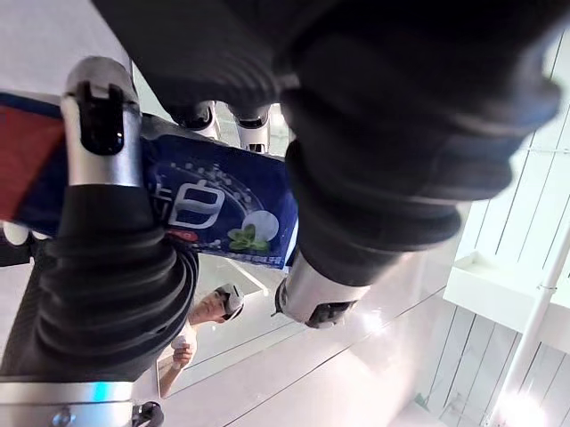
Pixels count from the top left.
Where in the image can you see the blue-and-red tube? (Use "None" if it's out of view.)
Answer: column 223, row 209
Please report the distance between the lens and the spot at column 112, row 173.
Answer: 0.070m
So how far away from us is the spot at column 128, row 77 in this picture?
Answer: 0.077m
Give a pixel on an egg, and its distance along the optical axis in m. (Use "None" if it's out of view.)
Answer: None
